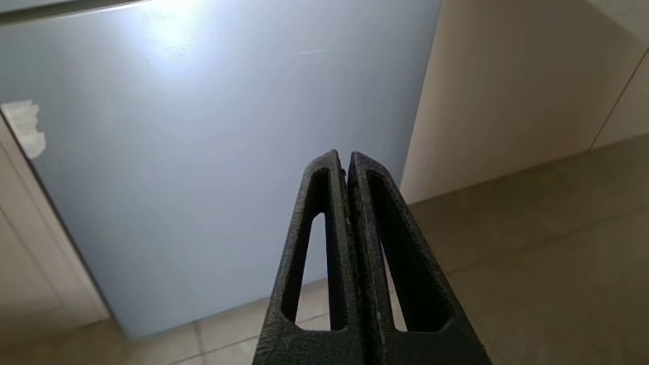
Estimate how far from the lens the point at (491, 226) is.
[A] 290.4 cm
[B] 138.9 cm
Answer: B
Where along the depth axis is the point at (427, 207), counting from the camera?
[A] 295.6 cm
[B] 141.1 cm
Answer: B
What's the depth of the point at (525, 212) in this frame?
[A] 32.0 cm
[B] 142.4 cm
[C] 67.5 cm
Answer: B
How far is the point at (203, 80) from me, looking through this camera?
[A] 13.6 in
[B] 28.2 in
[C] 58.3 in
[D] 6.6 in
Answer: B
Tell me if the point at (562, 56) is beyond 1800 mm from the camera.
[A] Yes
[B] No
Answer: B
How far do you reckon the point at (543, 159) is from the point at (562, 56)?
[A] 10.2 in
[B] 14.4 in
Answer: B
